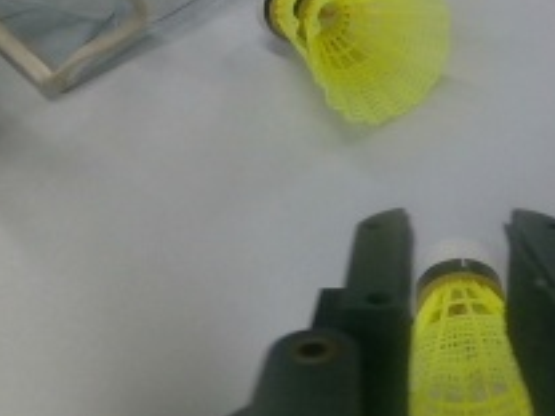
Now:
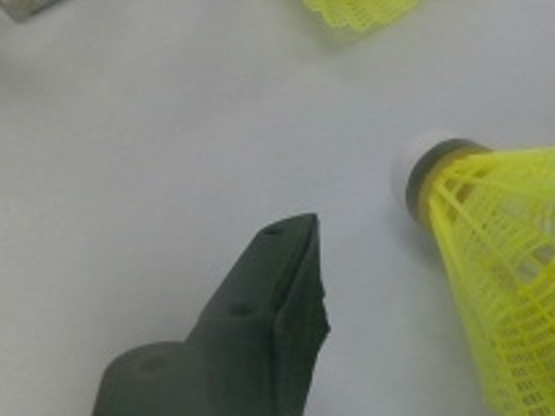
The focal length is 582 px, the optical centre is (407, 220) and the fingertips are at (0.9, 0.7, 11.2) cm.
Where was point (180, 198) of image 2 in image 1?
[212, 278]
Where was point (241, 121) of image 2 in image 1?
[267, 206]
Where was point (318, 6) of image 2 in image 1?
[339, 104]
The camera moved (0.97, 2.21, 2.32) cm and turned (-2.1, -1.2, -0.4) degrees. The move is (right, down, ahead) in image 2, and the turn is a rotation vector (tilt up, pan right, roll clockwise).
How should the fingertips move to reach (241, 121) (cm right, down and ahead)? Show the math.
In image 1: (267, 206)
Lens distortion: small
Corrected for the turn = (267, 206) rotated by (2.1, 1.2, 0.4) degrees = (280, 184)
Shift in y = 184 − 121 = 63 px
Pixels from centre = 184 − 220 = -36 px
Depth = (focal length × move down − pixels from centre × move ahead) / shift = (582 × 2.21 − (-36) × 2.32) / 63 = (1286.22 − (-83.52)) / 63 = 1369.74 / 63 = 21.7 cm
Right of the camera = (x − centre x) × depth / focal length = (241 − 407) × 21.7 / 582 = -6.2 cm
Down from the camera = (y − centre y) × depth / focal length = (121 − 220) × 21.7 / 582 = -3.7 cm
From the fingertips = (right, down, depth) − fingertips = (-6.2, -3.7, 21.7) − (0.9, 0.7, 11.2) = (-7.1, -4.4, 10.5) cm
Between the fingers? no
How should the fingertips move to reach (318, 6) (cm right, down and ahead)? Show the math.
In image 1: (339, 104)
Lens distortion: small
Corrected for the turn = (339, 104) rotated by (2.1, 1.2, 0.4) degrees = (352, 81)
Shift in y = 81 − 6 = 75 px
Pixels from centre = 81 − 220 = -139 px
Depth = (focal length × move down − pixels from centre × move ahead) / shift = (582 × 2.21 − (-139) × 2.32) / 75 = (1286.22 − (-322.48)) / 75 = 1608.7 / 75 = 21.4 cm
Right of the camera = (x − centre x) × depth / focal length = (318 − 407) × 21.4 / 582 = -3.3 cm
Down from the camera = (y − centre y) × depth / focal length = (6 − 220) × 21.4 / 582 = -7.9 cm
From the fingertips = (right, down, depth) − fingertips = (-3.3, -7.9, 21.4) − (0.9, 0.7, 11.2) = (-4.2, -8.6, 10.2) cm
Between the fingers? no
